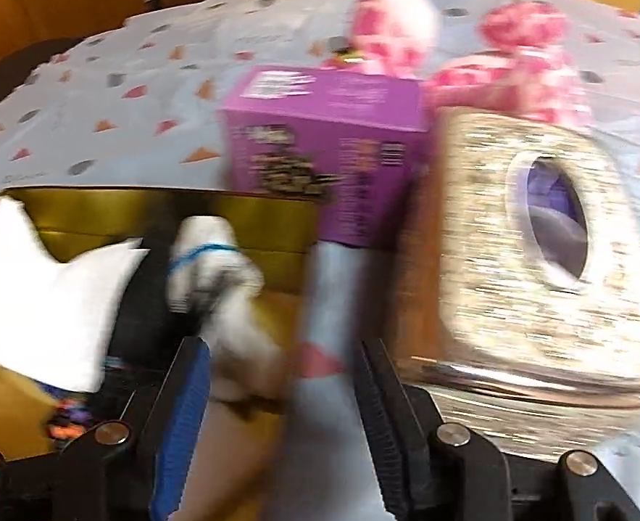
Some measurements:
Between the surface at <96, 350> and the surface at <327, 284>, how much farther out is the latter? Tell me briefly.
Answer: Approximately 7.8 centimeters.
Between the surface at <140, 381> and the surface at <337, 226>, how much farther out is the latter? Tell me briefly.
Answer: Approximately 8.3 centimeters.
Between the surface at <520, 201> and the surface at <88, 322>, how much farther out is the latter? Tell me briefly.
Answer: Approximately 4.2 centimeters.
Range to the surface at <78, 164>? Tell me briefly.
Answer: Depth: 39.2 centimeters.
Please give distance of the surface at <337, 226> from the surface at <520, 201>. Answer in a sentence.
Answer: The distance is about 13.6 centimeters.
